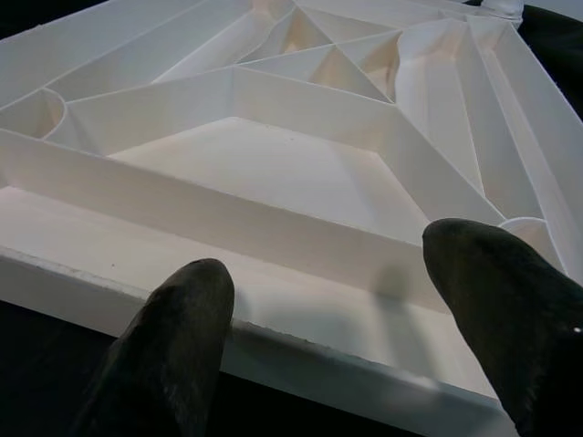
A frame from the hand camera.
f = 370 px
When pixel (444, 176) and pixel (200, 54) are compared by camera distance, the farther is pixel (200, 54).
